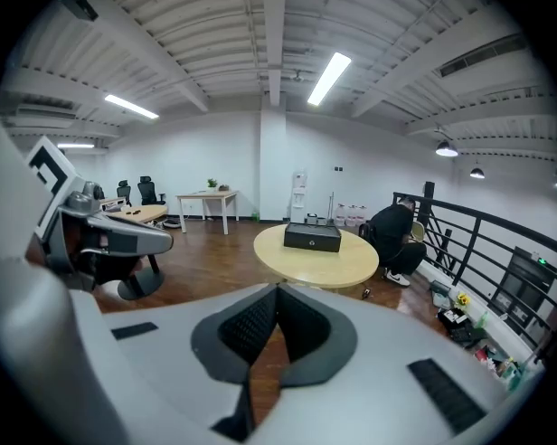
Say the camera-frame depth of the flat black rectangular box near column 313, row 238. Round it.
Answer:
Approx. 0.55 m
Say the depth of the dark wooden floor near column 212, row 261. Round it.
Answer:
Approx. 1.59 m
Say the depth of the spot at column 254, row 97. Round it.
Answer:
Approx. 2.35 m
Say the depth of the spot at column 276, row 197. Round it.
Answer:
Approx. 2.96 m
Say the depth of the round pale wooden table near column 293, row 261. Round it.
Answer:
Approx. 0.47 m
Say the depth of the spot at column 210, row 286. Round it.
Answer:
Approx. 1.20 m
